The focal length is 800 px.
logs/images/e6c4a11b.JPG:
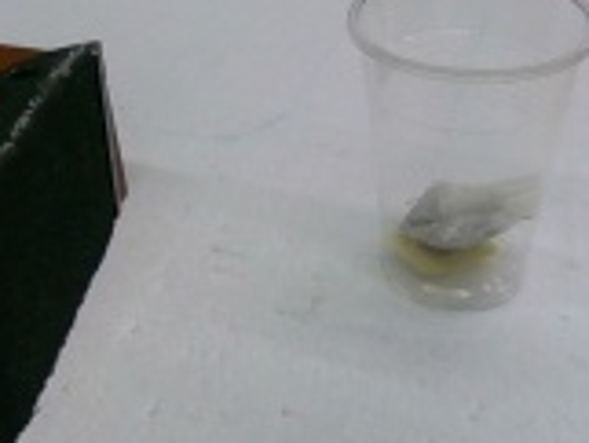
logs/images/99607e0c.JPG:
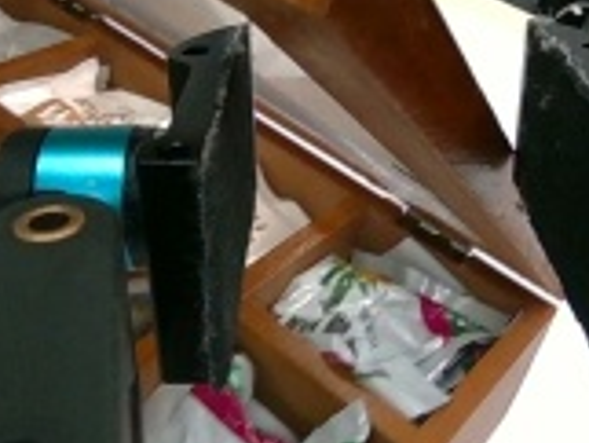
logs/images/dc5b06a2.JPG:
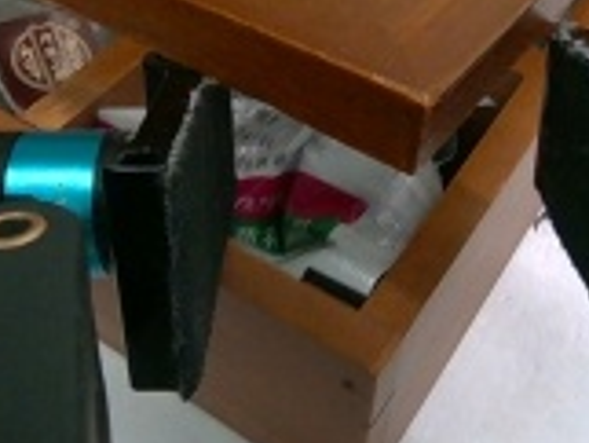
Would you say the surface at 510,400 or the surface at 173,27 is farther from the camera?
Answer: surface at 510,400
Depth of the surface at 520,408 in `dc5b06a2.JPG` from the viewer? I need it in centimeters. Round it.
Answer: 15
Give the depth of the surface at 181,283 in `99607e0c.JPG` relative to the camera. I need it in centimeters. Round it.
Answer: 9
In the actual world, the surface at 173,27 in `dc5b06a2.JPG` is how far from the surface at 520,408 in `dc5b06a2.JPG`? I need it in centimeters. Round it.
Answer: 10
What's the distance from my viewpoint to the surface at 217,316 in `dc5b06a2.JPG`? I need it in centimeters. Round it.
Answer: 12
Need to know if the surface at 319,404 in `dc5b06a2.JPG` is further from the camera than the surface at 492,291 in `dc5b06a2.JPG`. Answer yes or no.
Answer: no
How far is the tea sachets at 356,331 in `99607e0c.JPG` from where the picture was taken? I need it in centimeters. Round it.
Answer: 21
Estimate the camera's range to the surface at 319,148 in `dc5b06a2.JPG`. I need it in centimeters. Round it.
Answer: 12
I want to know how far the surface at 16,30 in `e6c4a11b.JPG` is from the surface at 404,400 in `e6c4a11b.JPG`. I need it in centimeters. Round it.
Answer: 32
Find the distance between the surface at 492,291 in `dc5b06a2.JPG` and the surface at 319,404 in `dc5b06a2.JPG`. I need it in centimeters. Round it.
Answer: 6
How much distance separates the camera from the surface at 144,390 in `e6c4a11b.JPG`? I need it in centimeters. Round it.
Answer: 24
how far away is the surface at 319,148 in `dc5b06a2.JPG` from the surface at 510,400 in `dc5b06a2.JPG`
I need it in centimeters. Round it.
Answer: 6
